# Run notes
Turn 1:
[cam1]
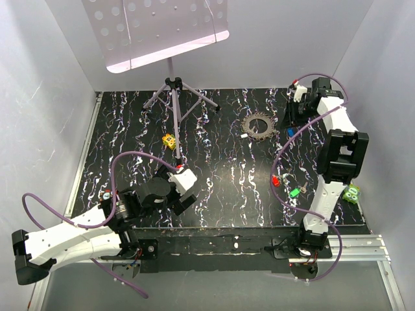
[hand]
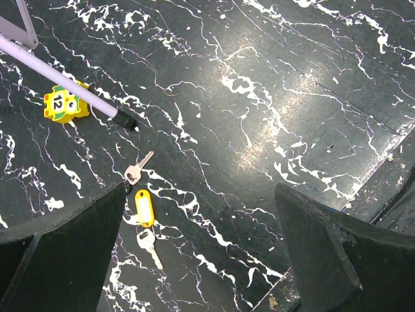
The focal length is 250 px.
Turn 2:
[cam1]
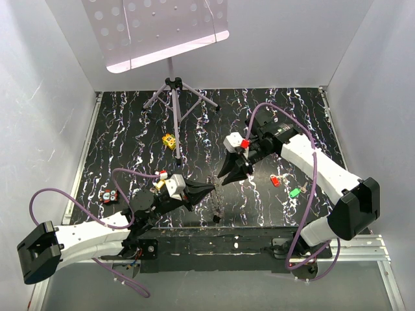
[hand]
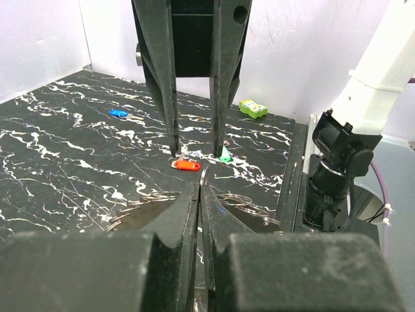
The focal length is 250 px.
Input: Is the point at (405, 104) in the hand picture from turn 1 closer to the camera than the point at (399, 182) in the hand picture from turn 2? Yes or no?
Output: Yes.
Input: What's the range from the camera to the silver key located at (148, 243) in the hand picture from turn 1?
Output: About 326 millimeters.
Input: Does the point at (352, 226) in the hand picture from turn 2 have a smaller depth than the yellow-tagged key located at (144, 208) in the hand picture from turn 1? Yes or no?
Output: No.
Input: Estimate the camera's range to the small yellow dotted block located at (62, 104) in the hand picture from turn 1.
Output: About 375 millimeters.
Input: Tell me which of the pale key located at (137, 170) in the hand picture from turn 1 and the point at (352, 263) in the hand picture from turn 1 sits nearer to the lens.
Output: The point at (352, 263) in the hand picture from turn 1.
